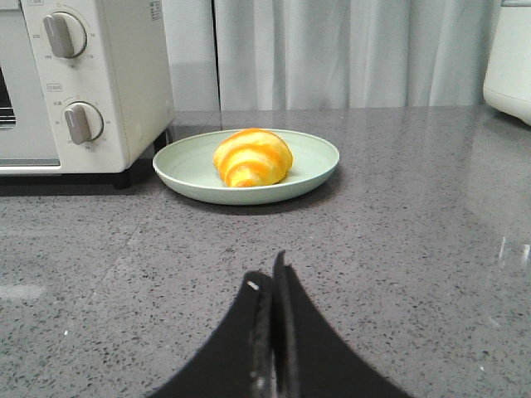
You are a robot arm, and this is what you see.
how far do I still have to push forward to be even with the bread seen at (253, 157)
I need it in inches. 11.0 inches
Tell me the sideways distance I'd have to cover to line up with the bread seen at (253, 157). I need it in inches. Left by 0.6 inches
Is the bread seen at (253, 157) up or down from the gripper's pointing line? Down
